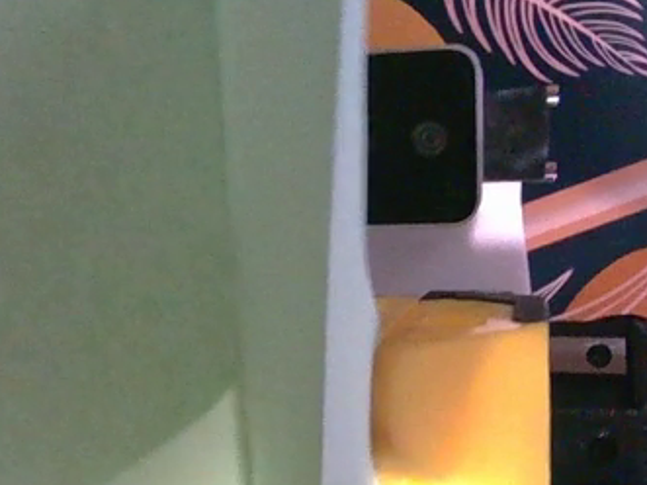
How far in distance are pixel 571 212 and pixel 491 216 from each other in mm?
541

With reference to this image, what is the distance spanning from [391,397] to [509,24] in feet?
2.199

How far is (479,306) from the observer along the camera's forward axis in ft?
0.478

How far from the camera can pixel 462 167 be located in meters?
0.189

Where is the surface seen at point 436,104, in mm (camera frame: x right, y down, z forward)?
(27, -33, 189)

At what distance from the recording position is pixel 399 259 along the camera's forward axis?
200mm

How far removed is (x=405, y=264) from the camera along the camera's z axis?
200 mm

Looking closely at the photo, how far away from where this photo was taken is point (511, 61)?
2.356 ft

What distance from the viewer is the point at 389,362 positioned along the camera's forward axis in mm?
106

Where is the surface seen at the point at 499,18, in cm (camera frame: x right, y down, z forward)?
(16.0, -20.0, 72.1)

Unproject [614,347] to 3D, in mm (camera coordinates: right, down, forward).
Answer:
(71, 25, 183)

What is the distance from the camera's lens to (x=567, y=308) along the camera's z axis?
0.707 metres

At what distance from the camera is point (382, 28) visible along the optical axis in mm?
737

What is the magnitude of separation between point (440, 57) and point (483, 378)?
0.322 feet

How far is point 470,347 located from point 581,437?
0.078 metres

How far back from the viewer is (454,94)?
0.618 feet
